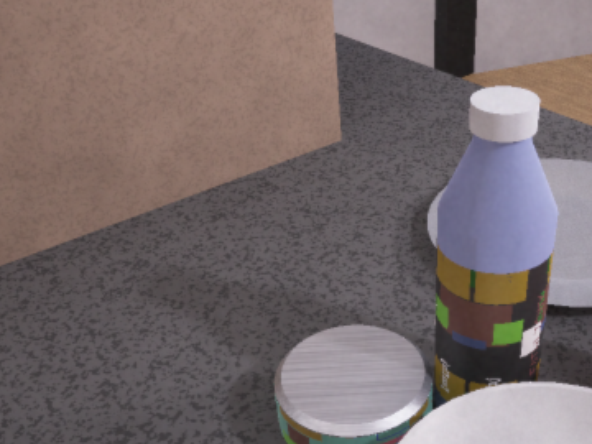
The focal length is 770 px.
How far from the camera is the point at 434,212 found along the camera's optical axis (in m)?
0.575

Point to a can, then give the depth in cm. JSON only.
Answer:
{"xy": [351, 397], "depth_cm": 39.2}

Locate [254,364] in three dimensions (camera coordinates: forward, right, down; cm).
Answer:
(47.2, -2.5, 8.7)

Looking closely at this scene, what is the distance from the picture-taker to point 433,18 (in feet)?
8.829

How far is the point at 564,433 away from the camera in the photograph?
1.182 feet

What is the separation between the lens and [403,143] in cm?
70.7

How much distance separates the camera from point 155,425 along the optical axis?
43.7cm

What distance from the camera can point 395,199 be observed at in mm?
624

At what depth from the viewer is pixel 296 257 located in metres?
0.566

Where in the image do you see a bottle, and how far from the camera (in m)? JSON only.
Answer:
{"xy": [494, 250], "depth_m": 0.342}

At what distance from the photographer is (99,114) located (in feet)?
1.922

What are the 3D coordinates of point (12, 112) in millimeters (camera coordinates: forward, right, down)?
(552, -191, -73)
